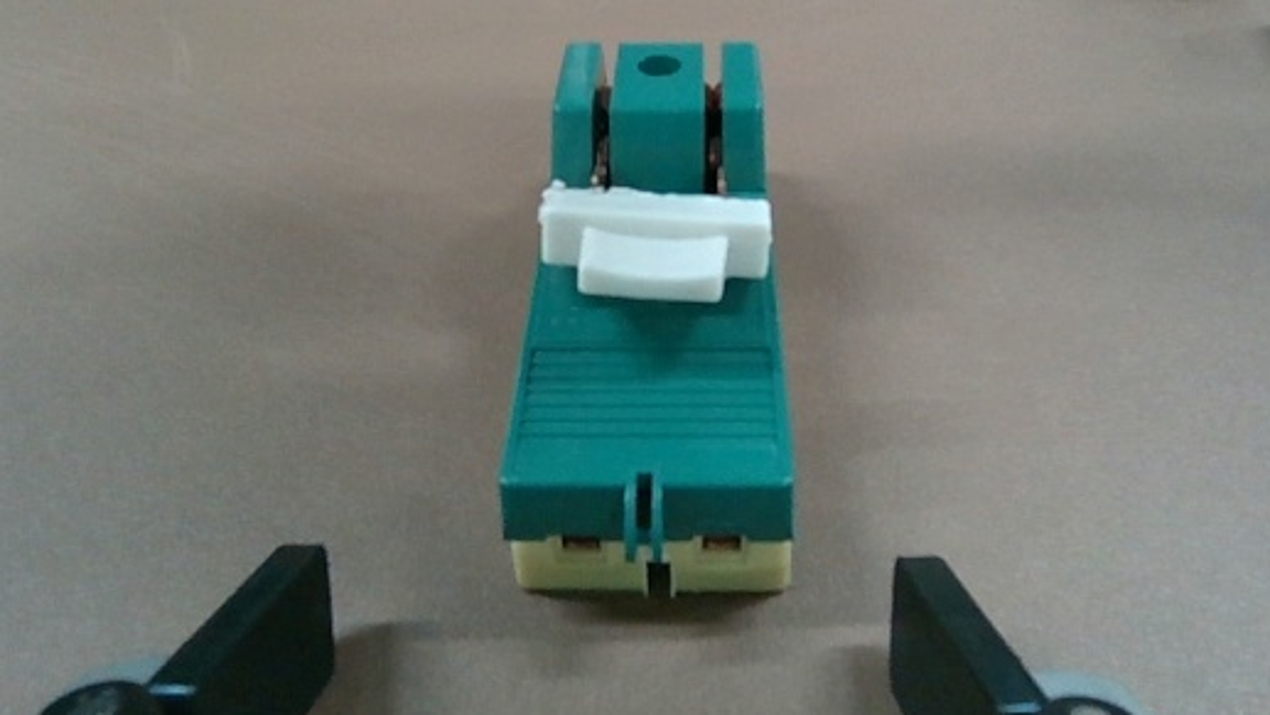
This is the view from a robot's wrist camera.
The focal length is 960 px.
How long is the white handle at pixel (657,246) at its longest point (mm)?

37

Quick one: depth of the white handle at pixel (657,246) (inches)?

6.0

